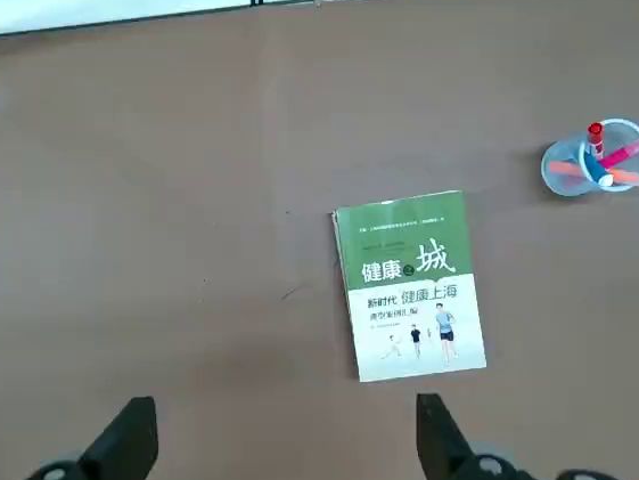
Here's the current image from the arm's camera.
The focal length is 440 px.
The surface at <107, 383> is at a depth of 64 cm.
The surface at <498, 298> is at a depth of 64 cm.
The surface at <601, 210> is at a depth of 64 cm.
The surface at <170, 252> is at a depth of 64 cm.
